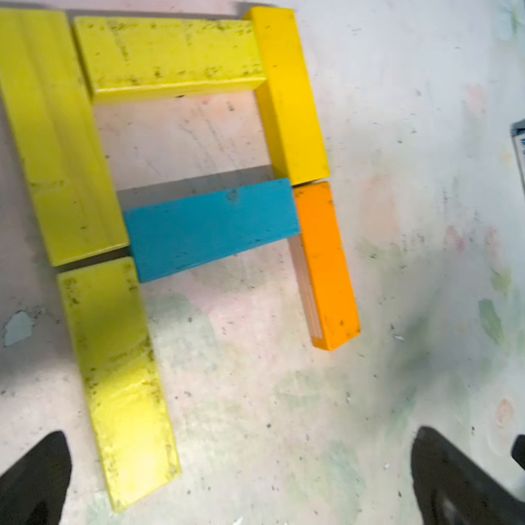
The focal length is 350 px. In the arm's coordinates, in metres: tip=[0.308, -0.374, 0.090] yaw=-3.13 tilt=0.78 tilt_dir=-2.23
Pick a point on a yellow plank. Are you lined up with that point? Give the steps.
Yellow plank: pixel (126, 377)
Going straight down, the gripper lands at: (164, 379)
Gap right in the picture: about -0.015 m
Gap up in the picture: about 0.003 m
Picture right, in the arm's axes = (cos(yaw), sin(yaw)) = (cos(-3.13), sin(-3.13)) = (-1.000, -0.012)
Picture up, in the arm's axes = (-sin(yaw), cos(yaw)) = (0.012, -1.000)
Move = gap right * picture right + gap up * picture up = -0.015 * (-1.000, -0.012) + 0.003 * (0.012, -1.000) = (0.015, -0.003) m
Goal = tip + move = (0.308, -0.374) + (0.015, -0.003) = (0.323, -0.377) m
Length of the move = sqrt(0.015^2 + (-0.003)^2) = 0.015 m
Lined up (within 0.02 m)? 0.015 < 0.02, so yes
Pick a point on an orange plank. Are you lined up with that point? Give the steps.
Orange plank: pixel (328, 265)
Going straight down, the gripper lands at: (164, 379)
Gap right in the picture: about 0.095 m
Gap up in the picture: about 0.046 m
Picture right, in the arm's axes = (cos(yaw), sin(yaw)) = (cos(-3.13), sin(-3.13)) = (-1.000, -0.012)
Picture up, in the arm's axes = (-sin(yaw), cos(yaw)) = (0.012, -1.000)
Move = gap right * picture right + gap up * picture up = 0.095 * (-1.000, -0.012) + 0.046 * (0.012, -1.000) = (-0.094, -0.047) m
Goal = tip + move = (0.308, -0.374) + (-0.094, -0.047) = (0.214, -0.421) m
Length of the move = sqrt((-0.094)^2 + (-0.047)^2) = 0.105 m
Lined up (within 0.02 m)? 0.105 >= 0.02, so no
